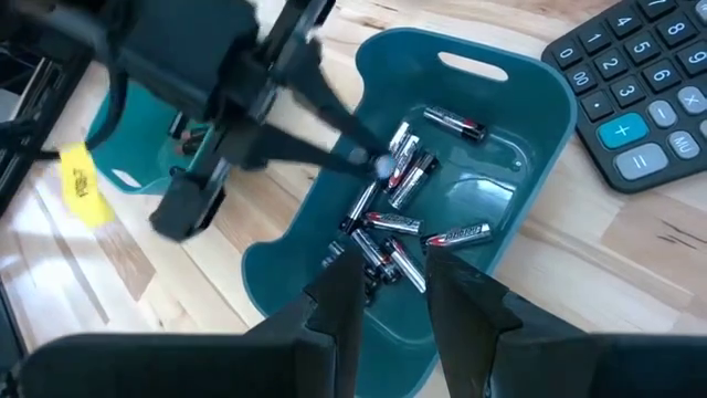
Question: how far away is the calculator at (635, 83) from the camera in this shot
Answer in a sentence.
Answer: The distance from the camera to the calculator at (635, 83) comes out to 212mm.

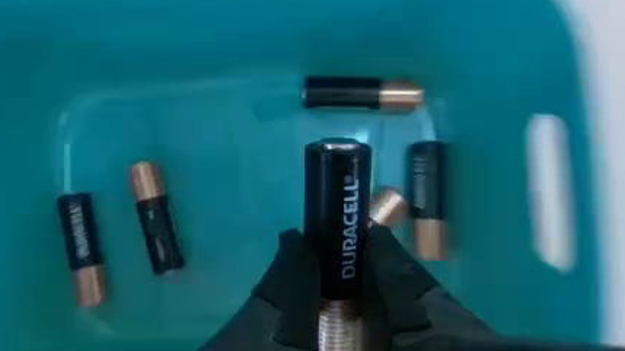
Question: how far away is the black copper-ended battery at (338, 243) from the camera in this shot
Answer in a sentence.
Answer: The distance from the camera to the black copper-ended battery at (338, 243) comes out to 93mm.

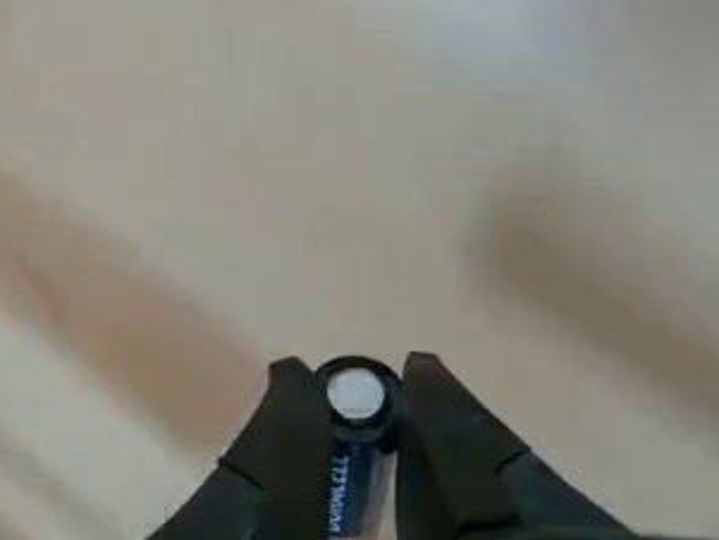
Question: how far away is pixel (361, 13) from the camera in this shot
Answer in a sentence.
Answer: The distance from the camera to pixel (361, 13) comes out to 206mm.

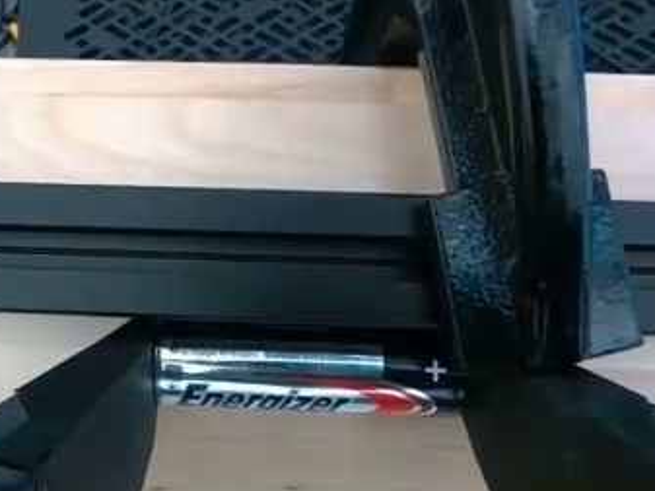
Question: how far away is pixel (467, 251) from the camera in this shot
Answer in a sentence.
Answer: The distance from the camera to pixel (467, 251) comes out to 80mm.

